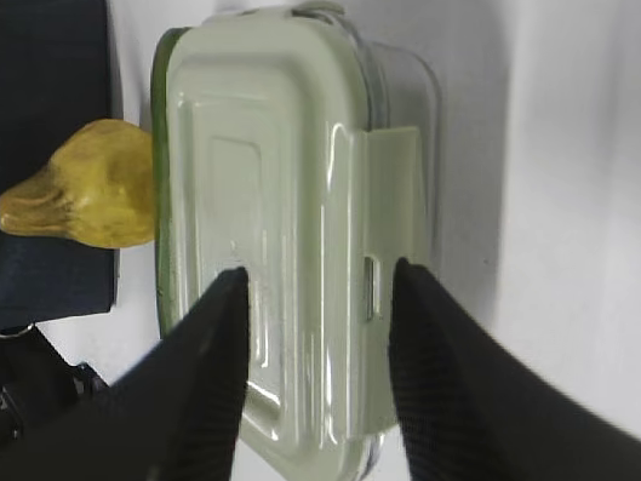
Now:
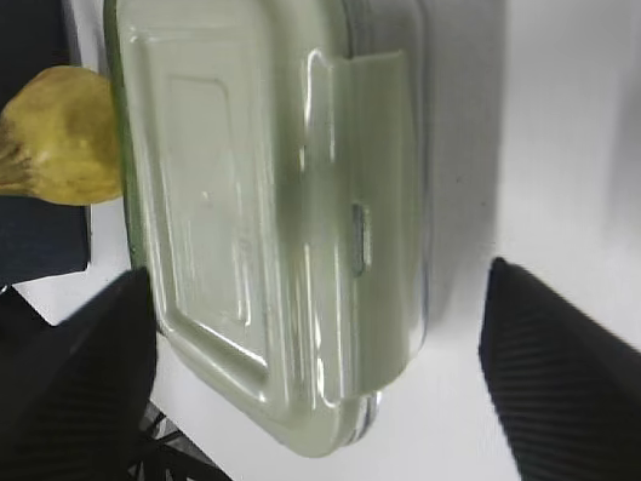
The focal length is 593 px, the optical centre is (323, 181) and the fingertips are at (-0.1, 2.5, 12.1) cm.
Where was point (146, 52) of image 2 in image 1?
[191, 115]
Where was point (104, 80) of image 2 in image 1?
[146, 134]
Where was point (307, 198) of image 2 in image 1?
[324, 250]
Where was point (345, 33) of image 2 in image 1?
[366, 109]
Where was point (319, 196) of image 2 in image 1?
[335, 249]
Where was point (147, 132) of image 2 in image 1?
[185, 184]
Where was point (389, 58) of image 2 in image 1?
[404, 132]
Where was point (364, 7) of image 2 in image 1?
[382, 87]
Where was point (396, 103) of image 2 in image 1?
[408, 170]
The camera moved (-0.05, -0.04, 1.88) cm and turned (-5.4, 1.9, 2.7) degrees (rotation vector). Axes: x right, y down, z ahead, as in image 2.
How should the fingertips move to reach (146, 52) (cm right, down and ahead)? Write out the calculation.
Match in image 1: (191, 115)
Lens distortion: small, but the shift is too small to rely on once the turn is undone
Depth ≈ 17.4 cm
Right of the camera = (x − centre x) × depth ÷ focal length = (146 − 323) × 17.4 ÷ 593 = -5.2 cm
Down from the camera = (y − centre y) × depth ÷ focal length = (52 − 181) × 17.4 ÷ 593 = -3.8 cm
From the fingertips = (right, down, depth) − fingertips = (-5.2, -3.8, 17.4) − (-0.1, 2.5, 12.1) = (-5.1, -6.3, 5.3) cm
Between the fingers? no
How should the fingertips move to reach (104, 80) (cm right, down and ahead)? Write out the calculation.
Match in image 1: (146, 134)
Lens distortion: small, but the shift is too small to rely on once the turn is undone
Depth ≈ 30.4 cm
Right of the camera = (x − centre x) × depth ÷ focal length = (104 − 323) × 30.4 ÷ 593 = -11.2 cm
Down from the camera = (y − centre y) × depth ÷ focal length = (80 − 181) × 30.4 ÷ 593 = -5.2 cm
From the fingertips = (right, down, depth) − fingertips = (-11.2, -5.2, 30.4) − (-0.1, 2.5, 12.1) = (-11.1, -7.7, 18.3) cm
Between the fingers? no
